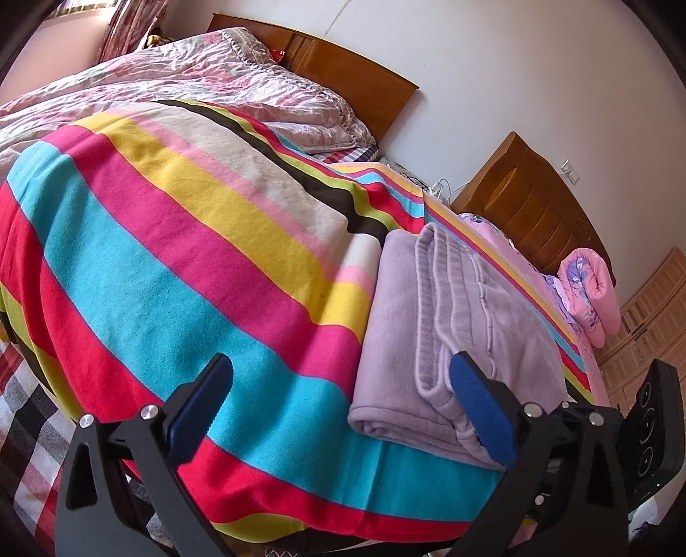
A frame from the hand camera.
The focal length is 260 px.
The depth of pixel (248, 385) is 5.5 in.
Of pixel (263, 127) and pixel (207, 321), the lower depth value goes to pixel (207, 321).
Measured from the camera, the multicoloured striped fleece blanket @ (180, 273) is 5.9 in away.
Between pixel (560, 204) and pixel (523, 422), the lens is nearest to pixel (523, 422).
